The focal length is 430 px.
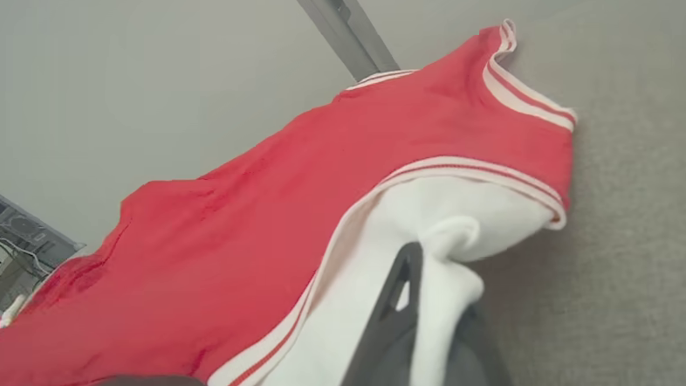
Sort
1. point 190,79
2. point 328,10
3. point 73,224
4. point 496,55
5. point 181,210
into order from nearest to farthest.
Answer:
1. point 496,55
2. point 181,210
3. point 328,10
4. point 190,79
5. point 73,224

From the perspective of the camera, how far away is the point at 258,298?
8.26 inches

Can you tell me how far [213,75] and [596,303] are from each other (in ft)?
2.415

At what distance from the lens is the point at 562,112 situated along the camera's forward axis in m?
0.199

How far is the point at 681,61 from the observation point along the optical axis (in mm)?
185

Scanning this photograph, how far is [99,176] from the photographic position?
40.89 inches

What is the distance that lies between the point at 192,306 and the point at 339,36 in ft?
1.699

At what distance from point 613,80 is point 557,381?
0.160 metres

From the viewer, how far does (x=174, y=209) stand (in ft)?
1.124

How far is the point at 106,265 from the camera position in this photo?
0.370 metres

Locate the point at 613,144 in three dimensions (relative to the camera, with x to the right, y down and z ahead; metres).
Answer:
(0.118, -0.022, 0.173)

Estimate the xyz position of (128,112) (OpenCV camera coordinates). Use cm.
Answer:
(-38.6, -14.6, 87.8)

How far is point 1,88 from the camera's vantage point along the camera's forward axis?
0.921 metres

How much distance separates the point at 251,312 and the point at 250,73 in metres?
0.600

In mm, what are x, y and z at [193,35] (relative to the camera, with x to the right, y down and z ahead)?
(-224, -240, 722)

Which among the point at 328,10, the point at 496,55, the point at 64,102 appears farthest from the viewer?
the point at 64,102

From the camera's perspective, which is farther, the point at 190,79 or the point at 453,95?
the point at 190,79

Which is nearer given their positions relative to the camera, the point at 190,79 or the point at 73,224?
the point at 190,79

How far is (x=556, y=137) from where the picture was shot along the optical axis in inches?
7.41

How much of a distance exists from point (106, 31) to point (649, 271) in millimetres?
838

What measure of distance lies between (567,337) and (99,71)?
2.898 feet

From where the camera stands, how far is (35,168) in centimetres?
107.5

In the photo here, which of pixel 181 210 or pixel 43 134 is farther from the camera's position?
pixel 43 134
